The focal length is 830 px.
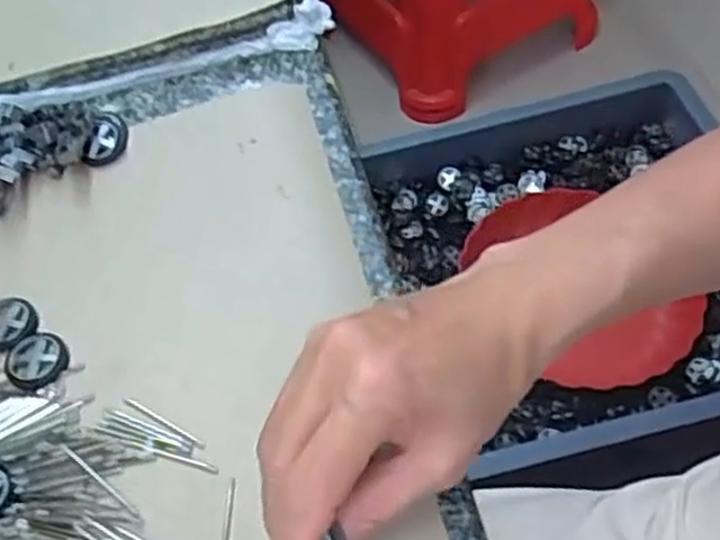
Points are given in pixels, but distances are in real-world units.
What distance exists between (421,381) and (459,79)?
1183mm

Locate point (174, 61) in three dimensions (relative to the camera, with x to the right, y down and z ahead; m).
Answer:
(-0.107, -0.121, 0.481)

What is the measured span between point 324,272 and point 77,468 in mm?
136

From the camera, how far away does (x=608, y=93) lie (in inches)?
37.04

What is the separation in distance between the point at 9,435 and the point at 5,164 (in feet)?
0.503

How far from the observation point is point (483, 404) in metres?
0.276

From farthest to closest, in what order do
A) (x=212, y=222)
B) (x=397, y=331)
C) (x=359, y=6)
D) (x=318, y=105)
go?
(x=359, y=6) → (x=318, y=105) → (x=212, y=222) → (x=397, y=331)

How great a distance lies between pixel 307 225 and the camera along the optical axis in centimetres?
40.3

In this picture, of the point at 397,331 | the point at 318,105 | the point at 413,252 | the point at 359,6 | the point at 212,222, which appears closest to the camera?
the point at 397,331

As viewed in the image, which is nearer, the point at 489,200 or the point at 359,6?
the point at 489,200

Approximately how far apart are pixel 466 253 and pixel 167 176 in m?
0.494

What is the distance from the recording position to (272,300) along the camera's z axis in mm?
380

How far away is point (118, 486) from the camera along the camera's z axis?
13.05 inches

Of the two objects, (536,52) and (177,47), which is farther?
(536,52)

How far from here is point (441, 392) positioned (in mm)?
267

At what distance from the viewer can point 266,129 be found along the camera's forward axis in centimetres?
44.0

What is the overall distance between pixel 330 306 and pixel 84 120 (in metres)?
0.175

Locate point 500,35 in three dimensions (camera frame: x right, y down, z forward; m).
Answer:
(0.232, -0.389, 1.381)

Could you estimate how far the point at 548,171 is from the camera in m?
0.952

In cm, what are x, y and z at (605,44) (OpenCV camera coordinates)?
(44.0, -40.4, 149.3)

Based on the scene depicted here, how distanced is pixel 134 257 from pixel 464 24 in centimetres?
104.3

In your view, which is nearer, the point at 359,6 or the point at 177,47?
the point at 177,47

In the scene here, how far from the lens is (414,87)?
138.2 centimetres
